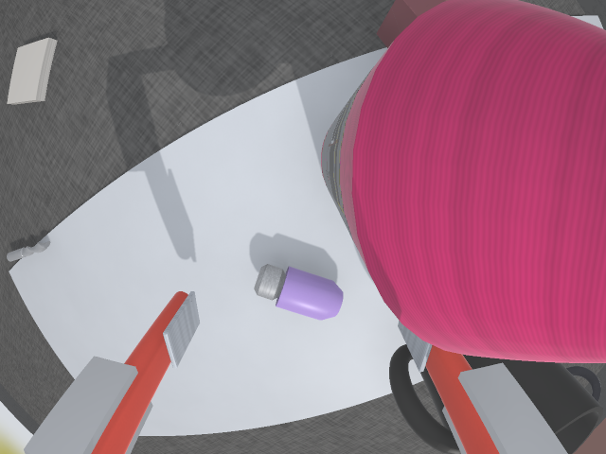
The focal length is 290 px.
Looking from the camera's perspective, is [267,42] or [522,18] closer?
[522,18]

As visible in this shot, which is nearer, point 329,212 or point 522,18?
point 522,18

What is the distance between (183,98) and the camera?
0.14 m

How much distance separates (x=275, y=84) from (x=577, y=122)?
0.482ft

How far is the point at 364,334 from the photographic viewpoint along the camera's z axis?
17.3 cm

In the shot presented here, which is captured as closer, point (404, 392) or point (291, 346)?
point (404, 392)

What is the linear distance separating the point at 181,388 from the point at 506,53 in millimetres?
257

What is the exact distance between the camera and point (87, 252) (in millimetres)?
165

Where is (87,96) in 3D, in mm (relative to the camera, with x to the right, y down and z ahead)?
(-144, -87, 139)

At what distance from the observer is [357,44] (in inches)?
5.20

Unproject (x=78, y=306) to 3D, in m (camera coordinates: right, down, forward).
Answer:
(-0.185, 0.066, 0.178)

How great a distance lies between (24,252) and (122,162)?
141 mm

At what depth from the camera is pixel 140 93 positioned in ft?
0.46

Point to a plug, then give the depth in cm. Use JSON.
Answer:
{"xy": [299, 291], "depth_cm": 14.2}

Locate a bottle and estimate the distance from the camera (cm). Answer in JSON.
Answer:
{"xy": [483, 180], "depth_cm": 2.2}

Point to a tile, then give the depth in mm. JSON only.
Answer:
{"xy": [31, 72], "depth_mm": 123}

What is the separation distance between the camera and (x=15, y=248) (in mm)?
170

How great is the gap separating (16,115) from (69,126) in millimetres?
82

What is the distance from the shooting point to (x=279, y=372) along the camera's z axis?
7.21 inches

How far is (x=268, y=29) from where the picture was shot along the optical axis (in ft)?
0.43
